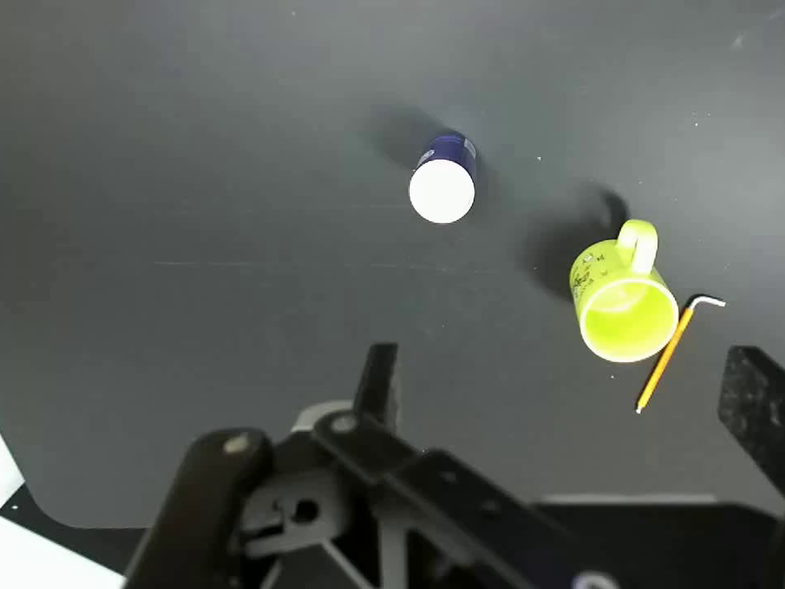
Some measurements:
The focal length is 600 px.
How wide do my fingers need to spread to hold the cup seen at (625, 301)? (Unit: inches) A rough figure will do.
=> Measured across, the cup seen at (625, 301) comes to 3 inches.
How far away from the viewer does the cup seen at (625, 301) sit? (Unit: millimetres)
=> The cup seen at (625, 301) sits 608 millimetres from the camera.
